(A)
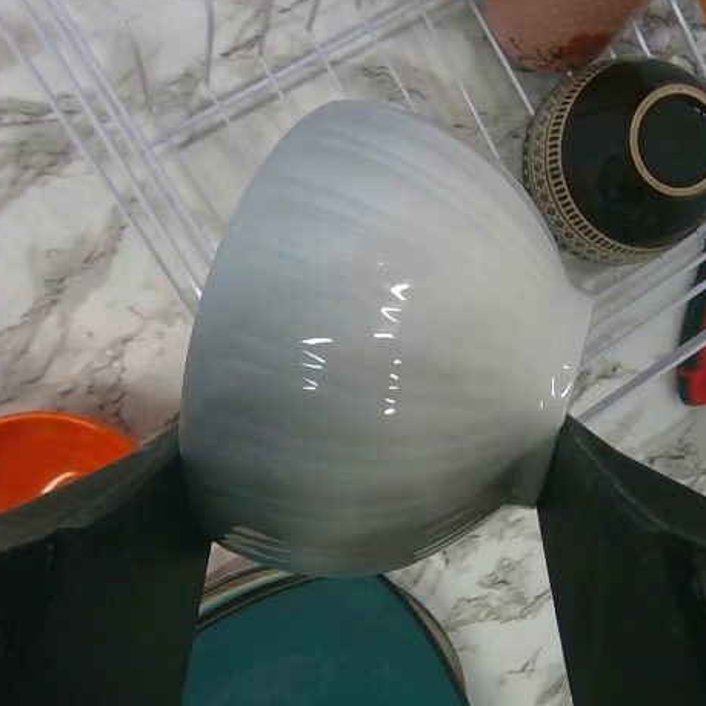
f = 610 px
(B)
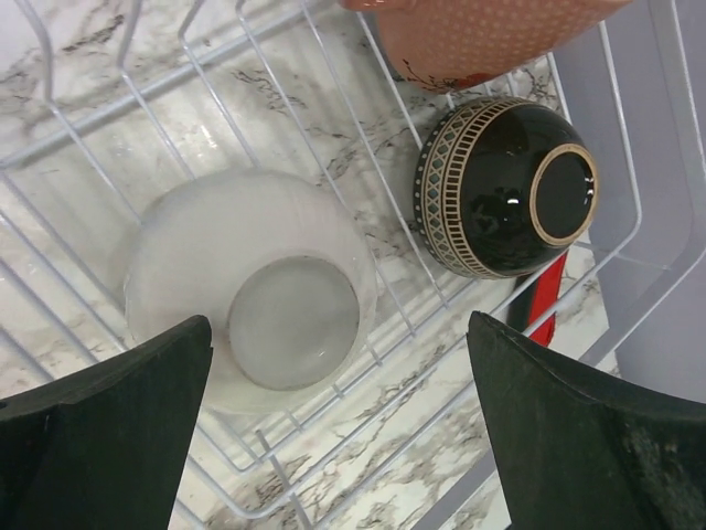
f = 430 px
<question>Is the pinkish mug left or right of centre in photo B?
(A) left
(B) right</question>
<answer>(B) right</answer>
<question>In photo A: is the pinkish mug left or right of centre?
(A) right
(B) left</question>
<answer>(A) right</answer>
